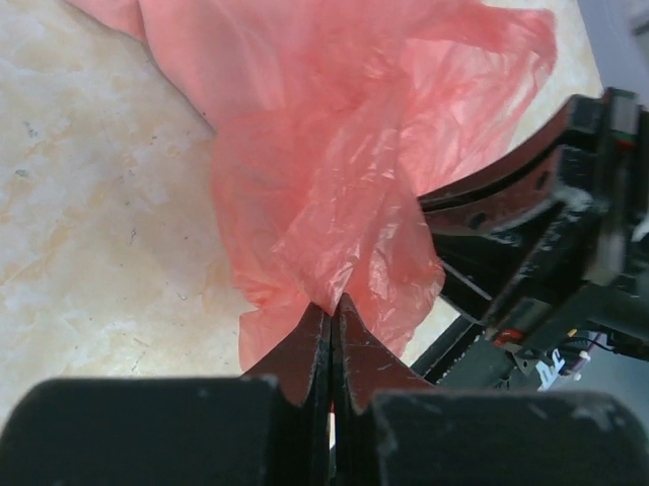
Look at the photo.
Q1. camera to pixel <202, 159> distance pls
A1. 30.5 centimetres

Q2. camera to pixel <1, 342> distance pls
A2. 25.0 centimetres

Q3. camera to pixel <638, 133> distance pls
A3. 14.7 centimetres

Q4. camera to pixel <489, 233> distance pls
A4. 16.3 centimetres

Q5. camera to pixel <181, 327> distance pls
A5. 30.0 centimetres

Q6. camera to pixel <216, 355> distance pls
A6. 31.3 centimetres

